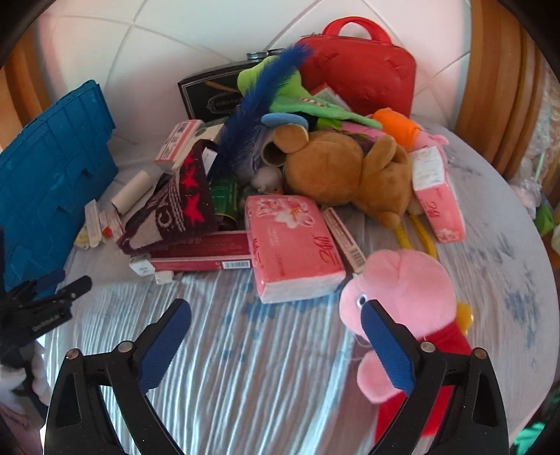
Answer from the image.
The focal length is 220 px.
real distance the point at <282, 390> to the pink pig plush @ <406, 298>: 6 in
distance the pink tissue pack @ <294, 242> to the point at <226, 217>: 4 in
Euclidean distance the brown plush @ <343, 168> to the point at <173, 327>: 9 in
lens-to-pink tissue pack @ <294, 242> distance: 8 in
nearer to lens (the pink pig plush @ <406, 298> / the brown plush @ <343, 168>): The pink pig plush
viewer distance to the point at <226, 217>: 11 in
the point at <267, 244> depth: 8 in
